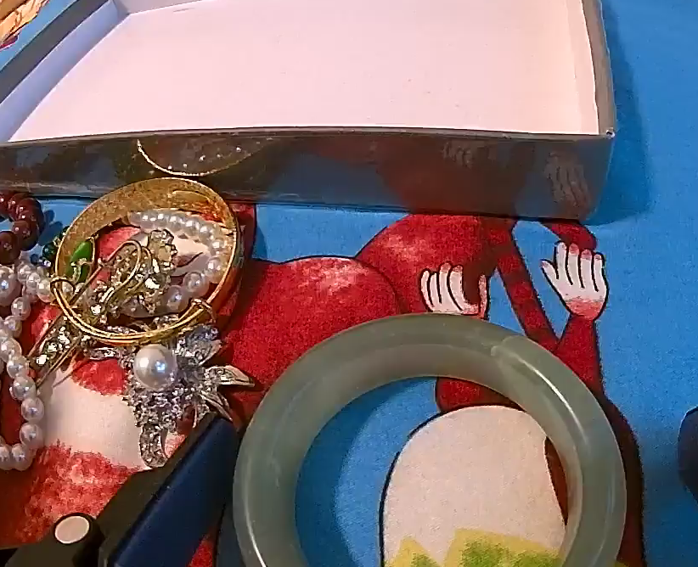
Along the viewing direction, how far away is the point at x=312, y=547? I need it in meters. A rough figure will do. approximately 0.10 meters
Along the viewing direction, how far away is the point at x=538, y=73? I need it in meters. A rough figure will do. approximately 0.18 meters
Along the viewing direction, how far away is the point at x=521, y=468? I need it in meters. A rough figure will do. approximately 0.10 meters
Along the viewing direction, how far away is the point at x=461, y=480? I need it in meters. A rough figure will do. approximately 0.11 meters
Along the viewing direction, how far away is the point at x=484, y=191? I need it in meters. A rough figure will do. approximately 0.14 meters
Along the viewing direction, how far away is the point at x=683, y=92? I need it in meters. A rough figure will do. approximately 0.16 meters
